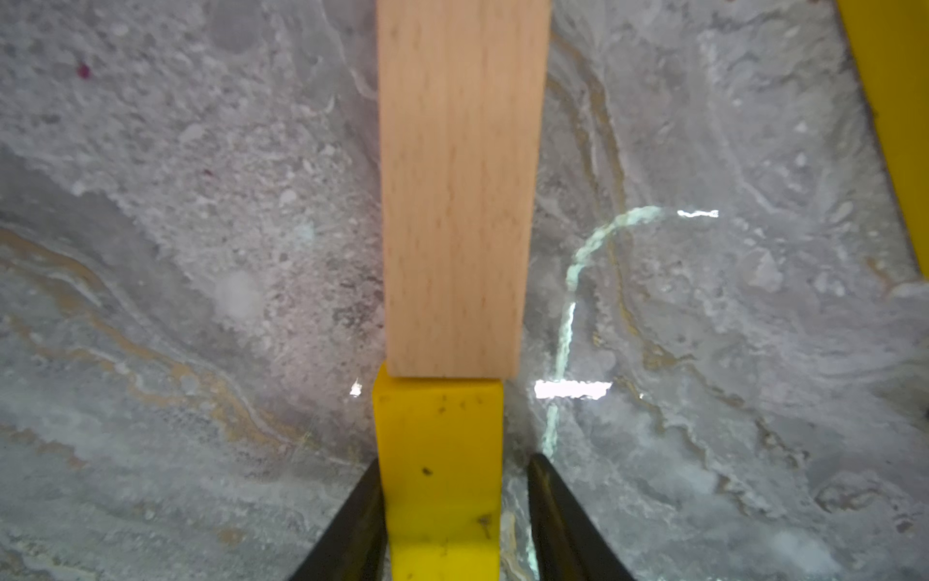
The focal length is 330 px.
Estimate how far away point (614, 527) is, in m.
0.106
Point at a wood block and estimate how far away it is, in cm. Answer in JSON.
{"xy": [462, 53], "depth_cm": 5.5}
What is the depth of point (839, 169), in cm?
7.7
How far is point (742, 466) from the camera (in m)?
0.101
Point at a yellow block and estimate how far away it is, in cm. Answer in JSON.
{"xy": [437, 418], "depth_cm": 7.6}
